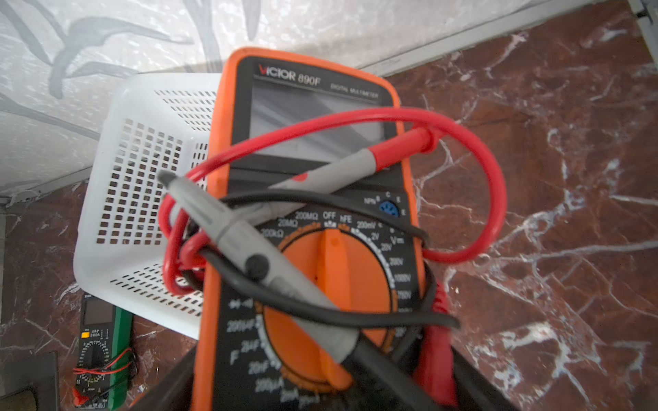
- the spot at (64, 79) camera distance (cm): 29.4
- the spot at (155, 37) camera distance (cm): 26.5
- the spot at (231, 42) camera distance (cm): 28.7
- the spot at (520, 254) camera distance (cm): 26.3
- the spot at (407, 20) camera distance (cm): 30.1
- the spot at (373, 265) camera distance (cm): 8.2
